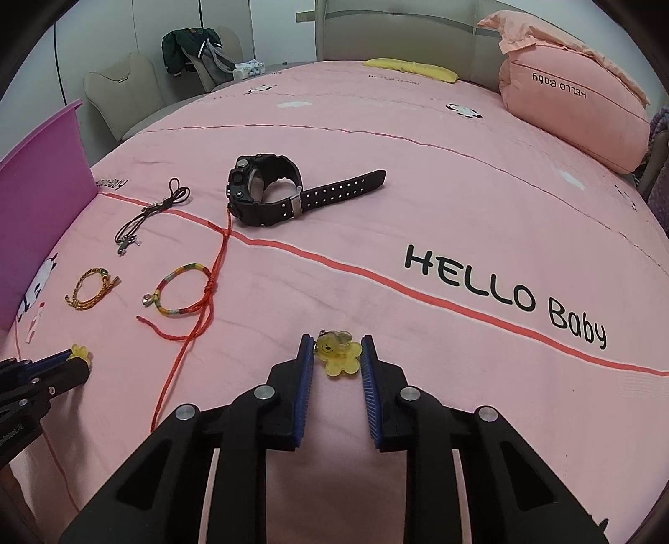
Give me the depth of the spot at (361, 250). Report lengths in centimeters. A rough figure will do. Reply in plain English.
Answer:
The spot at (361, 250) lies at roughly 17 cm from the camera.
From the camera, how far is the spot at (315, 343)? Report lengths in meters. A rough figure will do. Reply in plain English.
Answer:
The spot at (315, 343) sits 0.13 m from the camera.
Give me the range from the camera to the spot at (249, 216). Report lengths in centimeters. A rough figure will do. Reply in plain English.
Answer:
The spot at (249, 216) sits 19 cm from the camera.
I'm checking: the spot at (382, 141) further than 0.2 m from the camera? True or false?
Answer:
true
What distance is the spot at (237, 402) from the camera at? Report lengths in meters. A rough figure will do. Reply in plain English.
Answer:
The spot at (237, 402) is at a depth of 0.07 m.
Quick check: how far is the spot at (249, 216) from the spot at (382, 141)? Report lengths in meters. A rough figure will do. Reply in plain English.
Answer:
Measured in 3D, the distance from the spot at (249, 216) to the spot at (382, 141) is 0.21 m.
